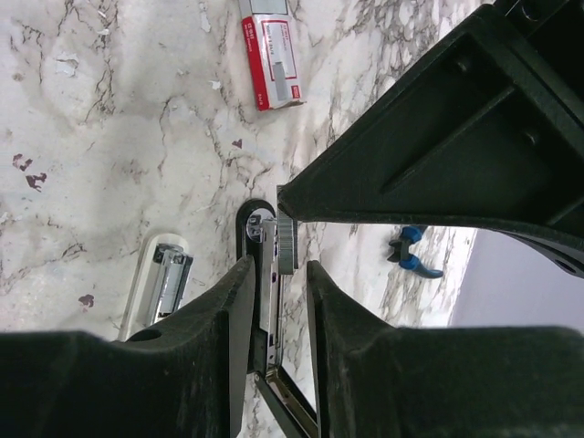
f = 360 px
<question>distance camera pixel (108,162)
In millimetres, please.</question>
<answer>222 millimetres</answer>
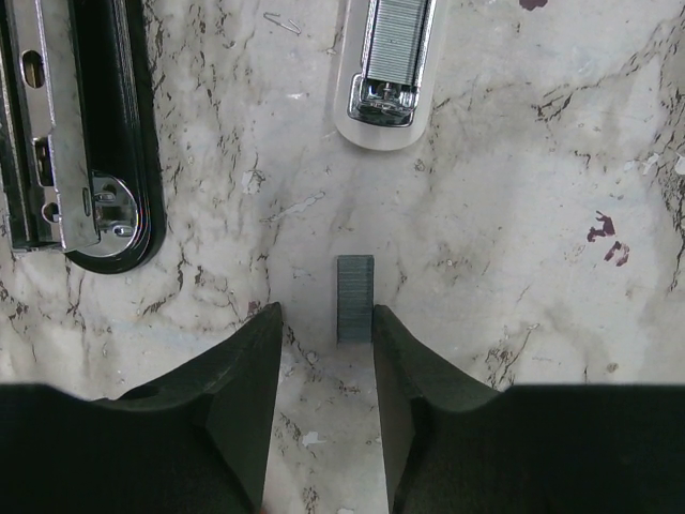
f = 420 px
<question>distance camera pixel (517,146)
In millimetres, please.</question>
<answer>139 millimetres</answer>
